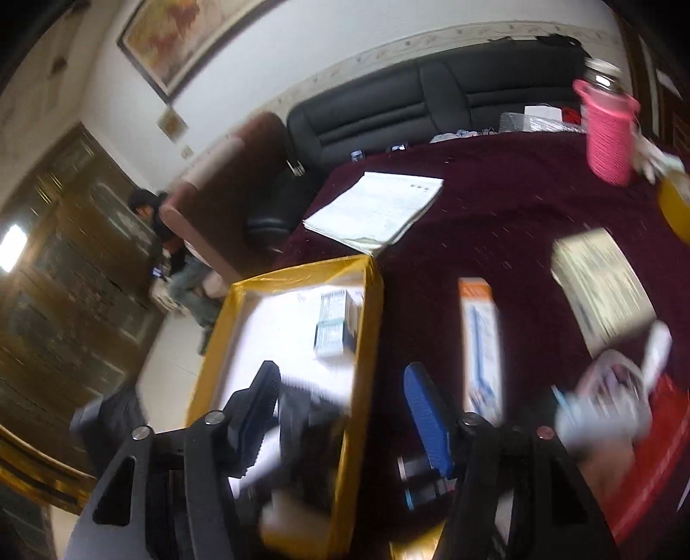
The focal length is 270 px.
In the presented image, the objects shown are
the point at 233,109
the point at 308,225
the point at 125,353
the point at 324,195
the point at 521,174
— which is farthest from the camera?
the point at 125,353

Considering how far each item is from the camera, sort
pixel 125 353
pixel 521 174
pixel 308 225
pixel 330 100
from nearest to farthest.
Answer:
pixel 521 174 < pixel 308 225 < pixel 330 100 < pixel 125 353

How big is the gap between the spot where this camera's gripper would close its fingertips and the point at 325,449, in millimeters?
114

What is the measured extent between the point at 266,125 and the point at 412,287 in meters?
1.596

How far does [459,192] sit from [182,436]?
411 millimetres

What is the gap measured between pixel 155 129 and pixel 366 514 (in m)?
2.831

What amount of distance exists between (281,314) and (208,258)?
3.670 ft

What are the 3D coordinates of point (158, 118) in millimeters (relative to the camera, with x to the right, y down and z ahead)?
(-1599, -1562, 1501)

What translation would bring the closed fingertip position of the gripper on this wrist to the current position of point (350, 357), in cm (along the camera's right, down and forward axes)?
(0.8, 2.4, 12.9)

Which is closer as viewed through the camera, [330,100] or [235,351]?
[235,351]

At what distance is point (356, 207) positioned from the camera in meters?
0.433

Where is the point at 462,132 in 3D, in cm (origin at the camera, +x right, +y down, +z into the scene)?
(54.1, -73.6, 92.4)

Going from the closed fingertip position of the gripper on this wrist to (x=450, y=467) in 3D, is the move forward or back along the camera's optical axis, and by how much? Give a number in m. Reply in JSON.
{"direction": "back", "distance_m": 0.065}

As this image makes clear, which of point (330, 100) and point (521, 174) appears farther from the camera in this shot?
point (330, 100)

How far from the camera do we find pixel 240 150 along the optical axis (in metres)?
1.214

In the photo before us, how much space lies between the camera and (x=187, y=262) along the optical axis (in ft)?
4.871

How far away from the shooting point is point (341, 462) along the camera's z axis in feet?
0.592

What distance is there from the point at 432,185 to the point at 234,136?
1353 millimetres

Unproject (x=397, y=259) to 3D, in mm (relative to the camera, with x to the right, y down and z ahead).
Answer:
(72, -47, 333)

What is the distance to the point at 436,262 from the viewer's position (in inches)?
11.80

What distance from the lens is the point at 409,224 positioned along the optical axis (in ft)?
1.157

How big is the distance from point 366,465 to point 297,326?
0.190 meters

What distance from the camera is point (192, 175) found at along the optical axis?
1.036 metres

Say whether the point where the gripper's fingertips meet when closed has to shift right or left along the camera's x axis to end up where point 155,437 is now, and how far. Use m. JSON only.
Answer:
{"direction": "left", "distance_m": 0.064}

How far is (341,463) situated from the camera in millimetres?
180

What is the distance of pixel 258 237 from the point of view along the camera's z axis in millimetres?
1294

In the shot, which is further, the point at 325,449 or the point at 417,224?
the point at 417,224
